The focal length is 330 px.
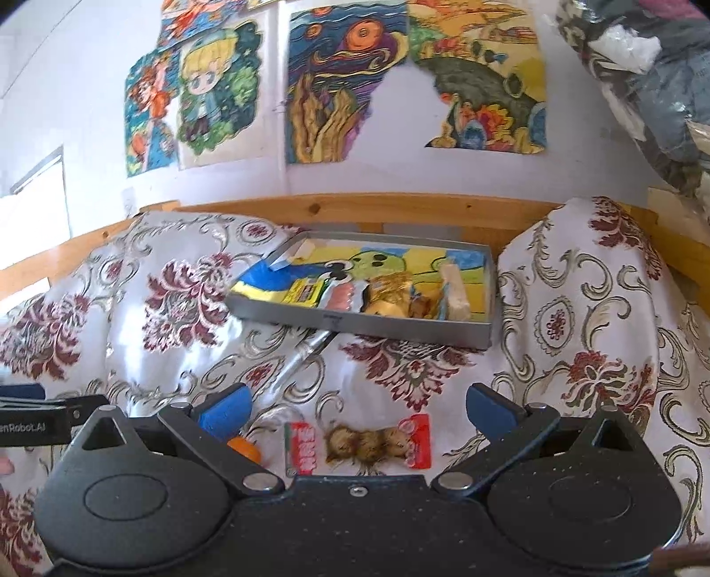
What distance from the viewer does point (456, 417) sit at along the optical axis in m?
0.304

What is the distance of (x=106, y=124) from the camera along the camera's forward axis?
0.706 m

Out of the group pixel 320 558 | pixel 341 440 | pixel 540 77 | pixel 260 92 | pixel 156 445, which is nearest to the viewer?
pixel 320 558

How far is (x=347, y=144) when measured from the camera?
603 millimetres

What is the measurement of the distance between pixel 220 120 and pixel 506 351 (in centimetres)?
74.3

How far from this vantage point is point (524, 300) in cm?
38.1

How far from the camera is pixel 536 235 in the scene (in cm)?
42.9

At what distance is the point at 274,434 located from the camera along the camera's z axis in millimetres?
317

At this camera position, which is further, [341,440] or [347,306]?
[347,306]

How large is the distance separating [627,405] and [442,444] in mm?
178

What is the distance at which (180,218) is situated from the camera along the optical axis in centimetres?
53.2

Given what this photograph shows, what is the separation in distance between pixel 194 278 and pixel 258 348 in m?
0.163

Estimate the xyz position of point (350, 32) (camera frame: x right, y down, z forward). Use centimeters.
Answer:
(-1.6, -54.9, 50.0)

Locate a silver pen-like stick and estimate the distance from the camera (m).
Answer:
[305,354], 0.385 m

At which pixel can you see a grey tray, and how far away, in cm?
(356, 319), 37.9 cm

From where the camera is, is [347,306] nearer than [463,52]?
Yes

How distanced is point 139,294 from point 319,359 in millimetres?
291

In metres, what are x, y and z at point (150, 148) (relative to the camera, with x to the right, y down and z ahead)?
(-0.570, -0.432, 0.702)

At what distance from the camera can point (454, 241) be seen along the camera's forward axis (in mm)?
551
